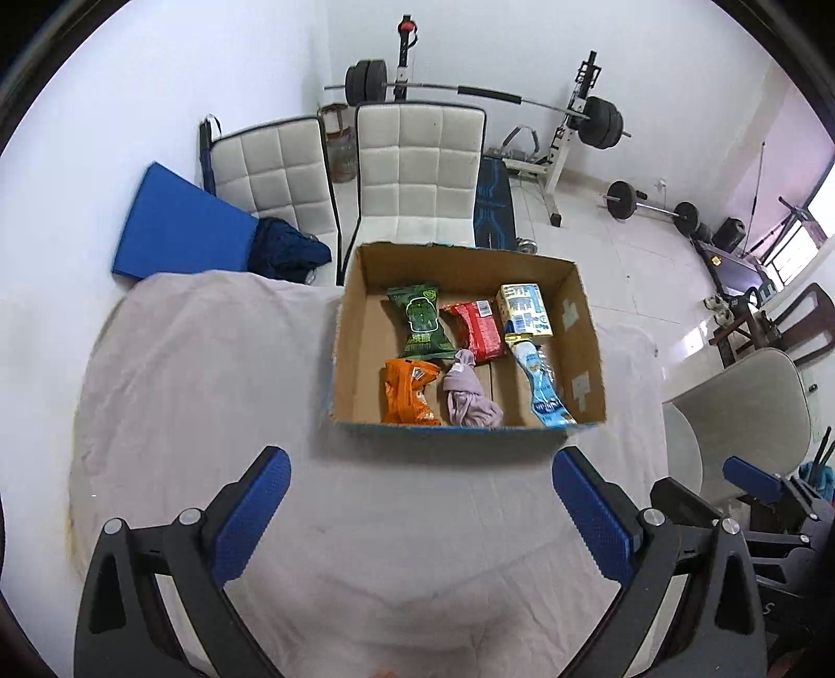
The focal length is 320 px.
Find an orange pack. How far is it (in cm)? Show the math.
Pixel: (407, 391)
Edges: (411, 359), (412, 425)
Span in the image = √((412 − 411)² + (425 − 359)²) = 66 px
Physical span ≈ 8.6 cm
Distance = focal length × physical span / span in the image = 320 × 8.6 / 66 = 41.7 cm
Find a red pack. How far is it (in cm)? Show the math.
Pixel: (478, 329)
Edges: (463, 302), (483, 362)
Span in the image = √((483 − 463)² + (362 − 302)²) = 63 px
Physical span ≈ 9.7 cm
Distance = focal length × physical span / span in the image = 320 × 9.7 / 63 = 49.3 cm
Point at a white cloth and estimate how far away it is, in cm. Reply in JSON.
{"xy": [198, 376], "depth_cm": 43.8}
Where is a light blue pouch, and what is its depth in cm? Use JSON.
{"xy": [540, 386], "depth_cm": 38.8}
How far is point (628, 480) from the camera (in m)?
0.41
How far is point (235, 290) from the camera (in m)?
0.51
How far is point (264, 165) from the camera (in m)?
0.76
